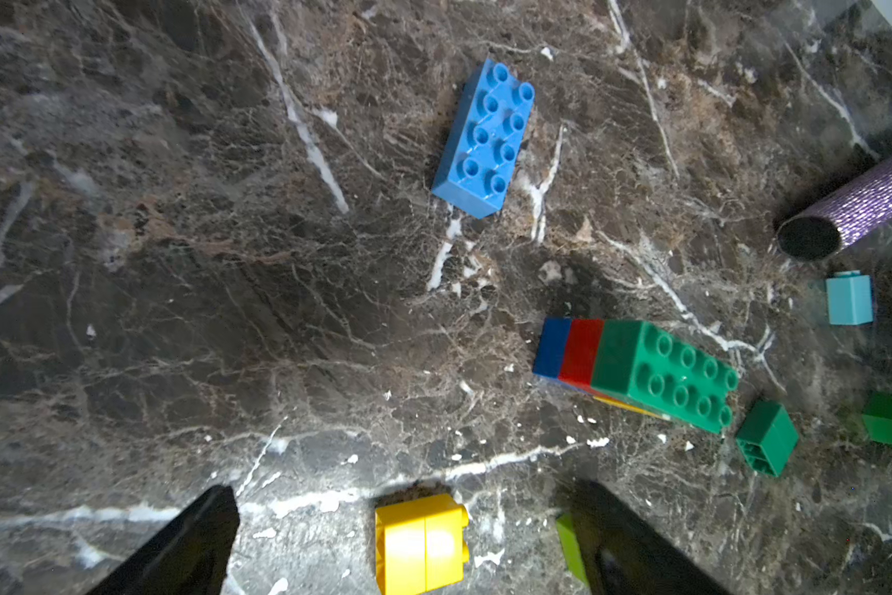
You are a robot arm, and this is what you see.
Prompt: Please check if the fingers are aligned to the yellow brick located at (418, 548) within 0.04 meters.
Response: No

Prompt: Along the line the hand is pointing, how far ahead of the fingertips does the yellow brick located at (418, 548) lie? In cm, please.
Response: 3.0 centimeters

